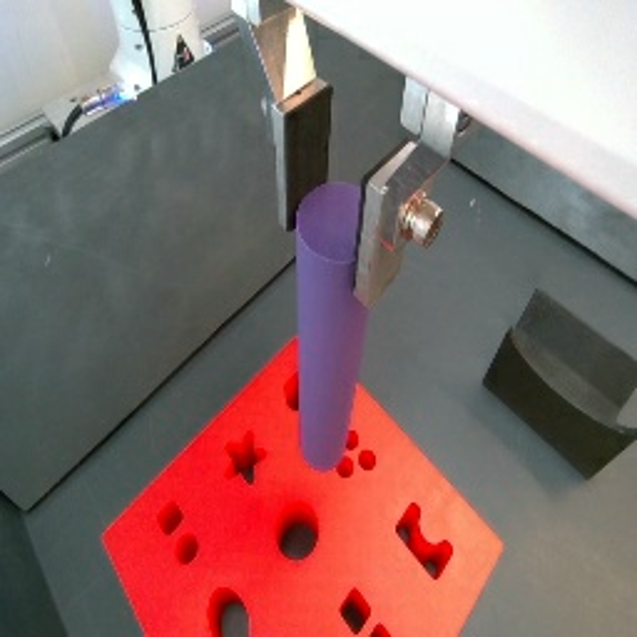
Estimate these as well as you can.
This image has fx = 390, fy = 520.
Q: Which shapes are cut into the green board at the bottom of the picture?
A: The board is red, not green.
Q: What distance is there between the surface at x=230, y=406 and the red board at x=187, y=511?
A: About 3.1 in.
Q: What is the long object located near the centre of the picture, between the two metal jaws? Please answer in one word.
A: Cylinder
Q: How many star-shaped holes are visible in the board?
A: There is one star-shaped hole visible in the board.
